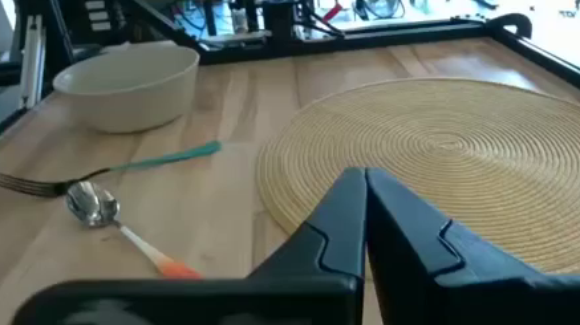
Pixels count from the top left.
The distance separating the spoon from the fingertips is 33.8 centimeters.
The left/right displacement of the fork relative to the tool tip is 30.1 centimeters left.
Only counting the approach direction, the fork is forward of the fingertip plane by 27.0 centimeters.
